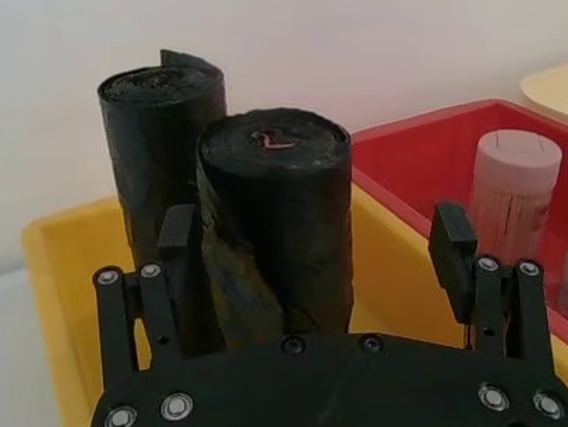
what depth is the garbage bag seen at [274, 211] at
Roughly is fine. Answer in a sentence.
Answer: The range from the camera to the garbage bag seen at [274, 211] is 15 centimeters.
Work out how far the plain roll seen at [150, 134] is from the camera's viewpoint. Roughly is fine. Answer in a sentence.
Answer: From where the picture was taken, the plain roll seen at [150, 134] is about 20 centimeters away.
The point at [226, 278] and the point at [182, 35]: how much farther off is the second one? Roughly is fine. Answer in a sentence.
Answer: The offset in depth of the point at [182, 35] relative to the point at [226, 278] is 20 centimeters.
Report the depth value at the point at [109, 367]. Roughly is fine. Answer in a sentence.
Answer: From the lens, the point at [109, 367] is about 13 centimeters away.
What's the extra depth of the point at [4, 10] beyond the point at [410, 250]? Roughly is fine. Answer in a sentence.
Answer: Along the optical axis, the point at [4, 10] is offset behind the point at [410, 250] by 4 centimeters.
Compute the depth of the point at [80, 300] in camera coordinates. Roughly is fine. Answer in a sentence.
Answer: The point at [80, 300] appears at a camera distance of 31 centimeters.
